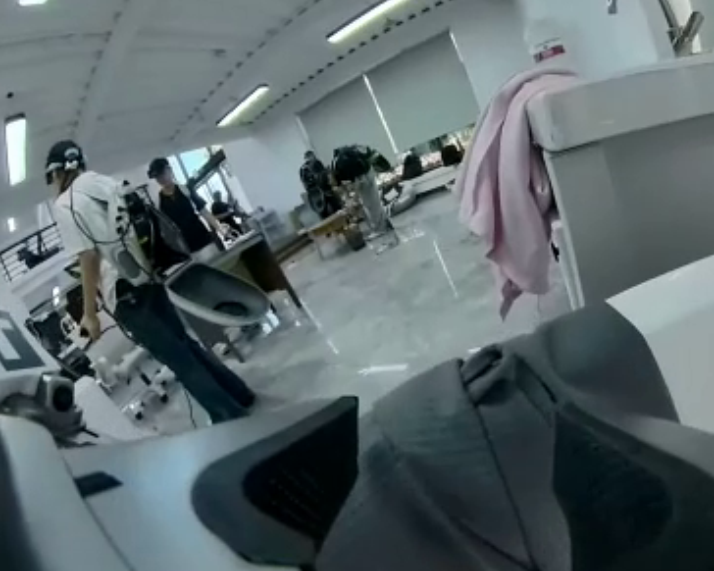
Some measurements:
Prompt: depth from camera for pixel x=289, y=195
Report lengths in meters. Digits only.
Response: 5.622

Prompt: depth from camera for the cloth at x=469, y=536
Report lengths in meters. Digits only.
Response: 0.106

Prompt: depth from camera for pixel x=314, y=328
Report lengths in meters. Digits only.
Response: 2.165

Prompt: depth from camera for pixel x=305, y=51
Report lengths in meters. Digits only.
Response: 3.671

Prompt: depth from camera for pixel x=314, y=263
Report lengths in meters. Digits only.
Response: 4.116

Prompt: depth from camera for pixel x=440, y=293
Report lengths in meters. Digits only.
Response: 1.702

